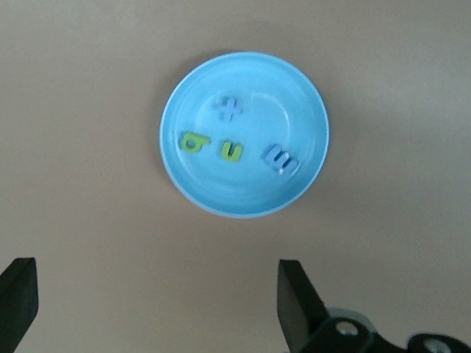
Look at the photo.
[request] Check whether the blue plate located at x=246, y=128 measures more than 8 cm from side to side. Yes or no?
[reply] yes
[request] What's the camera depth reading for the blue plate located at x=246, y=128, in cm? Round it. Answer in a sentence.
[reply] Relative to the camera, the blue plate located at x=246, y=128 sits at a depth of 51 cm.
